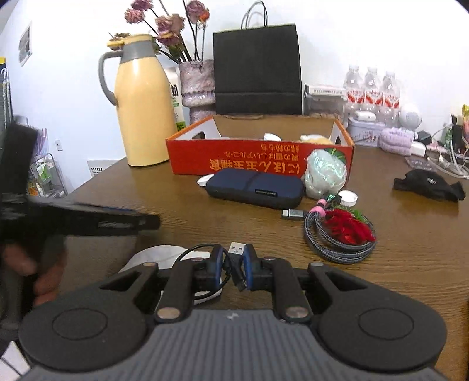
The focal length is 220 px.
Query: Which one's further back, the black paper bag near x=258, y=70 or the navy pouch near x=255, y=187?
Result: The black paper bag is the farther one.
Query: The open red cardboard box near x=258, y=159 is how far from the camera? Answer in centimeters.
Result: I'd estimate 34.8 cm.
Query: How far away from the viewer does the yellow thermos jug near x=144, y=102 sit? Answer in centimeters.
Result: About 40.5 cm.
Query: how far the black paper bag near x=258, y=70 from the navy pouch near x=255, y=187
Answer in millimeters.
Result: Around 411 mm.
